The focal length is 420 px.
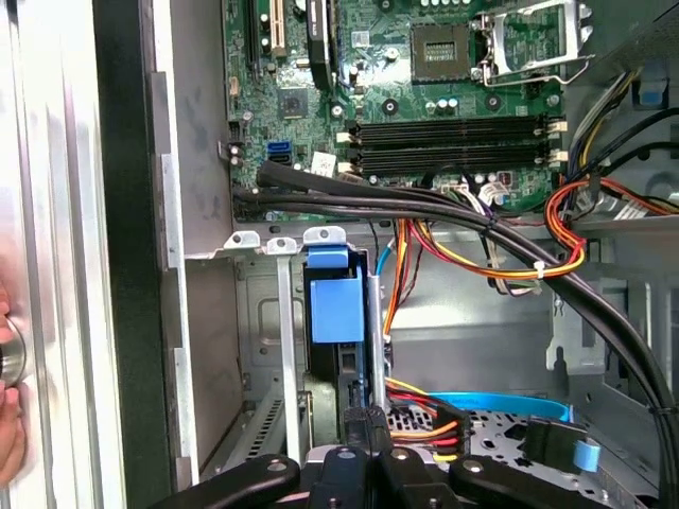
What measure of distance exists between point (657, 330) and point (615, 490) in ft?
0.273

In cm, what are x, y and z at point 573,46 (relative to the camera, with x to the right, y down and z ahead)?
(15.7, -14.3, 27.8)

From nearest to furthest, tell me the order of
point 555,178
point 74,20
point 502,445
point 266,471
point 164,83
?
point 266,471, point 164,83, point 502,445, point 555,178, point 74,20

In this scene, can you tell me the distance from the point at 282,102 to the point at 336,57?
5.4 centimetres

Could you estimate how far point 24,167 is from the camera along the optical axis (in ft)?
1.106

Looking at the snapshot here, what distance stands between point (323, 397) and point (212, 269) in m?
0.134

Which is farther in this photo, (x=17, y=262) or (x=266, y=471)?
(x=17, y=262)

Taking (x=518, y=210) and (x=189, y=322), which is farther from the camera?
(x=518, y=210)

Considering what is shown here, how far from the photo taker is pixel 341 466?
0.342 ft

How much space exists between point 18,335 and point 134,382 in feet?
0.845

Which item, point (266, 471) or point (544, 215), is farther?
point (544, 215)

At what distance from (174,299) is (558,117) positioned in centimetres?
28.0

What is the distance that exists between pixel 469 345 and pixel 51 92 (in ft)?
1.280

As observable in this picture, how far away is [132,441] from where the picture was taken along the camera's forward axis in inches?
6.31

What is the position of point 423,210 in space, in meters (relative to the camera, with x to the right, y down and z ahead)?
(0.049, -0.029, 0.246)

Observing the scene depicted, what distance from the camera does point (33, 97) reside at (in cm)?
33.4

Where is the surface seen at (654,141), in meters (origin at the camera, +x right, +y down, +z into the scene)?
(0.235, -0.088, 0.310)

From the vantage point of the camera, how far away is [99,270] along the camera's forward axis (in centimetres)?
33.6

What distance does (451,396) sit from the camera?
8.62 inches

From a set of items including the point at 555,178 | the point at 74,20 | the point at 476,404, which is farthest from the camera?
the point at 74,20

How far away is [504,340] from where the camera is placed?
32.8 cm

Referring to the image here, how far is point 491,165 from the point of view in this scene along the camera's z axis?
0.301 meters

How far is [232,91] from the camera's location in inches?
12.05
